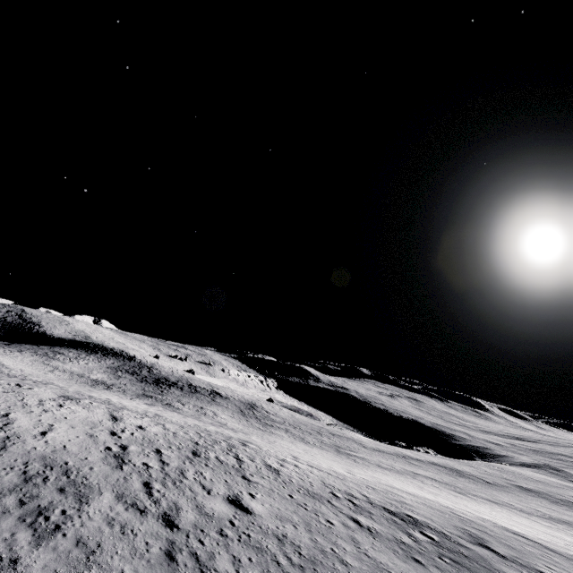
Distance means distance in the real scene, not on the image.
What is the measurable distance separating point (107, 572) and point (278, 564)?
4.76 m

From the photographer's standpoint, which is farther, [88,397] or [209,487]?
[88,397]

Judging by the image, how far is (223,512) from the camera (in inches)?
425

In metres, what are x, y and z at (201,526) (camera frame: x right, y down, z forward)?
(-2.86, 8.12, 9.67)

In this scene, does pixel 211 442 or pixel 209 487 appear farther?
pixel 211 442

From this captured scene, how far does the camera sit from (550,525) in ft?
86.2

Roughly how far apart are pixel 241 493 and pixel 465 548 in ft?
34.5

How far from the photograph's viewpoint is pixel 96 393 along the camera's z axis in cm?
3722

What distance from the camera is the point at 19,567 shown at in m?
6.64

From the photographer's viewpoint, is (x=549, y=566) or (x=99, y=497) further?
(x=549, y=566)

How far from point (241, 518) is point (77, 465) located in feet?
22.5

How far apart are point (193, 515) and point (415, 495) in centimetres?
1920

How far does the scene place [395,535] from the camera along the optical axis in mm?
12508

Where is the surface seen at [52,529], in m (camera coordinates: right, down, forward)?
(-6.50, 6.75, 7.96)

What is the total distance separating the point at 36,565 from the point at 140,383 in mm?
59702

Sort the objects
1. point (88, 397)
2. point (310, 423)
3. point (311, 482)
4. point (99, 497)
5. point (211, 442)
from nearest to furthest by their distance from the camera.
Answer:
point (99, 497) < point (311, 482) < point (211, 442) < point (88, 397) < point (310, 423)

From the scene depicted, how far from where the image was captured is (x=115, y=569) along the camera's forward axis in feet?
23.7

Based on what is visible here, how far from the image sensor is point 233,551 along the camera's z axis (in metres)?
8.90

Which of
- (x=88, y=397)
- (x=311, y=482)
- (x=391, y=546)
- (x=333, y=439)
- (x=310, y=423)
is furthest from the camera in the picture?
(x=310, y=423)

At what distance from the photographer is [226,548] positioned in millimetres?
8945

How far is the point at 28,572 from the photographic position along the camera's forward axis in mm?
6570

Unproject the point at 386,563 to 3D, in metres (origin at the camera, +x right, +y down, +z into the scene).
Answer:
(3.54, 9.84, 10.17)

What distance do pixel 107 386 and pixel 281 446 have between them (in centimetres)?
3664
